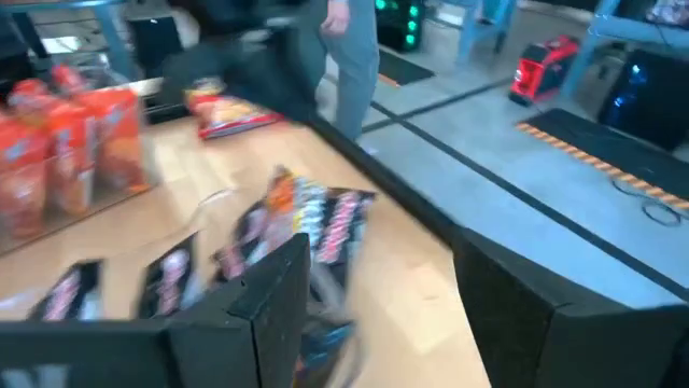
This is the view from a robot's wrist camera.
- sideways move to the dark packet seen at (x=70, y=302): 15.6 cm to the left
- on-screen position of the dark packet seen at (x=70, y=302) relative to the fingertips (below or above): below
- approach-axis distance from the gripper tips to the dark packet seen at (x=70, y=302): 5.4 cm
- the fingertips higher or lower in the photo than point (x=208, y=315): higher
